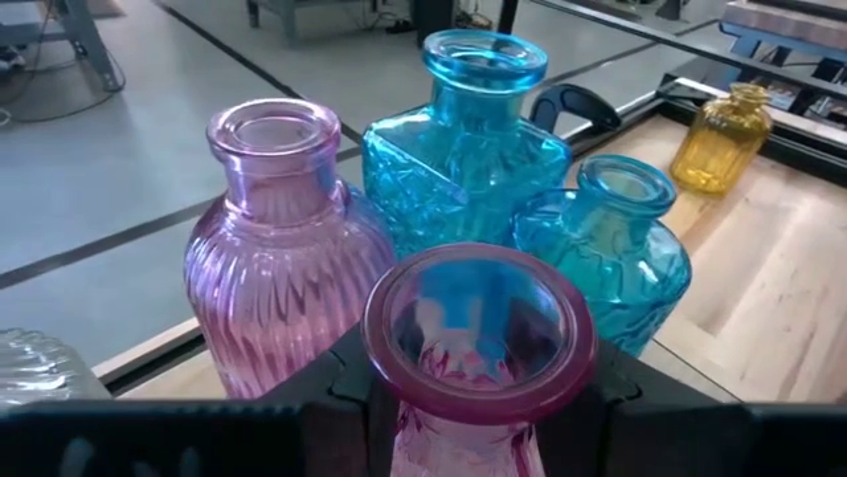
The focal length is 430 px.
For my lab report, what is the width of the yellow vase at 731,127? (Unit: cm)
6.3 cm
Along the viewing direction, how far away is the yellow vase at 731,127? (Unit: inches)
15.3 in
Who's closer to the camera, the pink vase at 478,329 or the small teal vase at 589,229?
the pink vase
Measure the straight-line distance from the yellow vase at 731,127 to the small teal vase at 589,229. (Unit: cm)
35.8 cm
